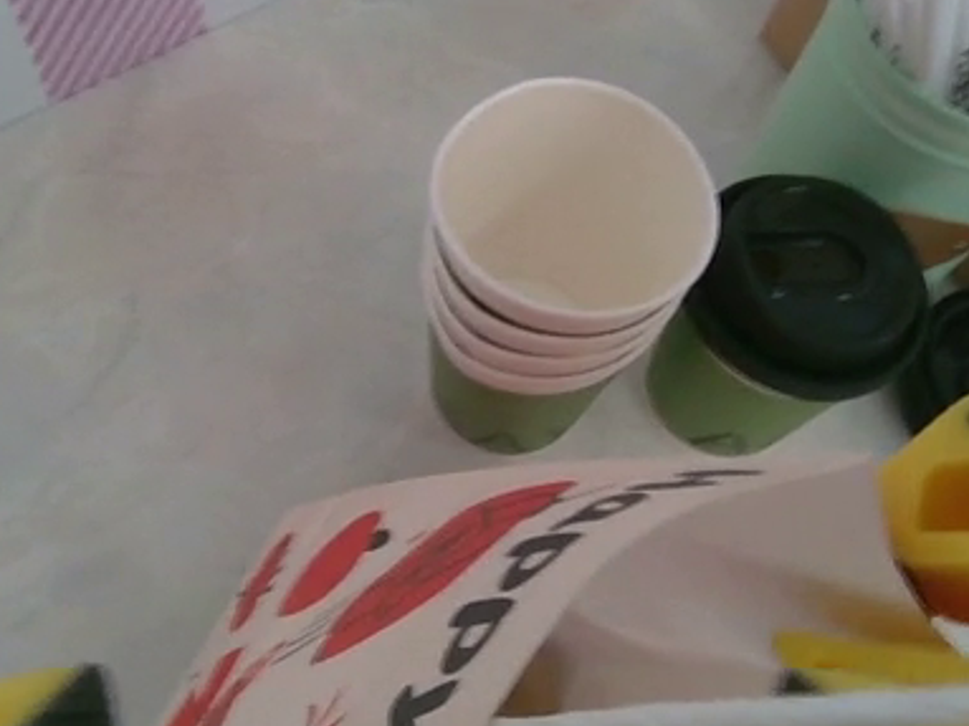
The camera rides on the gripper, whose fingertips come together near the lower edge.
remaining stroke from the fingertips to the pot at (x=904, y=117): 278 millimetres
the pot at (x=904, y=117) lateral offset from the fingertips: 165 millimetres right
